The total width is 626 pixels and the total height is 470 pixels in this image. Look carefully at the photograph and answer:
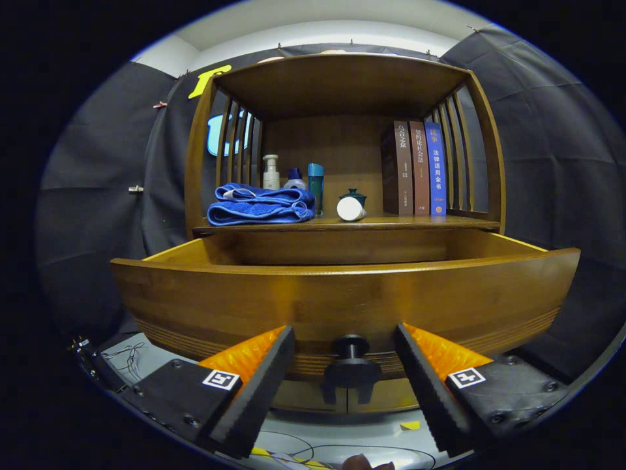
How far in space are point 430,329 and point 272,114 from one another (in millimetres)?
717

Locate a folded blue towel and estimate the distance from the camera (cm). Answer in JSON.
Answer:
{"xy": [259, 207], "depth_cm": 34.0}

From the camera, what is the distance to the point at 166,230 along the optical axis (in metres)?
1.06

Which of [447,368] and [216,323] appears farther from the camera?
[216,323]

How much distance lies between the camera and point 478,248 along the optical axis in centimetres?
26.4

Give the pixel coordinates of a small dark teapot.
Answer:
[354,195]

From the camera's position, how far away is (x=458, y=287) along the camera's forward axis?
0.12m

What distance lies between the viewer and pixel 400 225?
28.5 cm

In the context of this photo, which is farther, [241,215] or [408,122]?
[408,122]

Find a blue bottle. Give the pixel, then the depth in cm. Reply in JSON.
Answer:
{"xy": [315, 183], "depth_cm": 50.5}

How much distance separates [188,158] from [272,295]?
338 millimetres

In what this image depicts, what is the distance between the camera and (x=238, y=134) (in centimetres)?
50.2

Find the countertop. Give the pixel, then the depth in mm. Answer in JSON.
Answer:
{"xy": [381, 224], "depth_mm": 289}

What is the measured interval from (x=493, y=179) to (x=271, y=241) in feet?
1.39

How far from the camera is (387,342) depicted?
0.13 metres

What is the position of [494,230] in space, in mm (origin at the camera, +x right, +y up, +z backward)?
(295, 13, -258)

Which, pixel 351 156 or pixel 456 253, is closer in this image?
pixel 456 253

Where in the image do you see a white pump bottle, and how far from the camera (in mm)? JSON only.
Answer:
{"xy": [271, 172], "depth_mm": 527}

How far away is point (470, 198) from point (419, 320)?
367 mm

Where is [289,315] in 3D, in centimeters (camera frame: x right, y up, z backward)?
(-1.8, -6.3, -13.8)

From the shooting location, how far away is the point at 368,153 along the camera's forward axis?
0.60m

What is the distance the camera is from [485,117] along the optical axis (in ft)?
0.76
